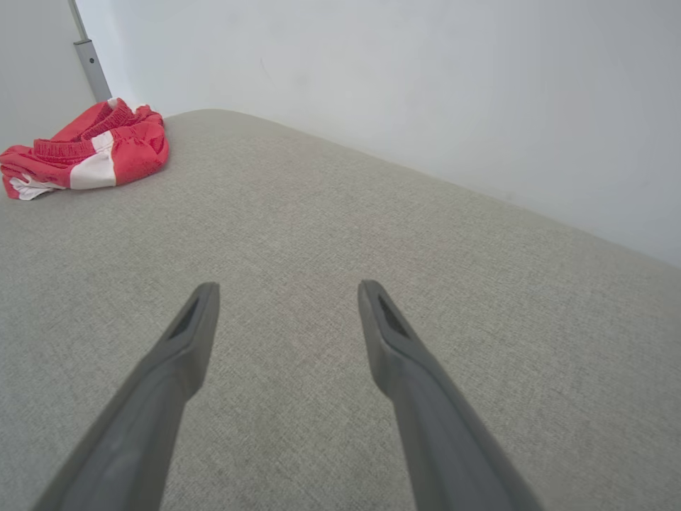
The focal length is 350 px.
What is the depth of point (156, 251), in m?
0.276
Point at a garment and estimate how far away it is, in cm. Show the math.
Position in the image: (106, 151)
Edge pixels: (1, 169), (163, 130)
Apparent span = √((163 - 1)² + (169 - 130)²) = 167 px
Actual span ≈ 17.4 cm
Depth = focal length · actual span / apparent span = 350 · 17.4 / 167 = 36.5 cm
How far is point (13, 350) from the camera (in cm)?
22.9
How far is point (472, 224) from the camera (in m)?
0.290
